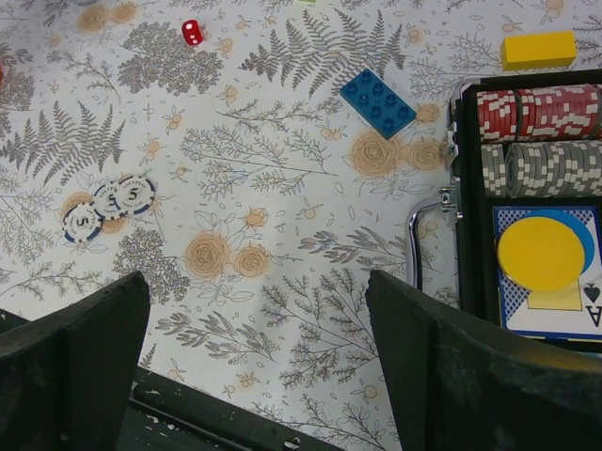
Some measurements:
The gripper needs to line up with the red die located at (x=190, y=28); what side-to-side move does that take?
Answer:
7.0 cm to the left.
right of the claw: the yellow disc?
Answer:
Yes.
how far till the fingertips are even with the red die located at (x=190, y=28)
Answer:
34.0 cm.
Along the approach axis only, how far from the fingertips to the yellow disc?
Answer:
8.0 cm.
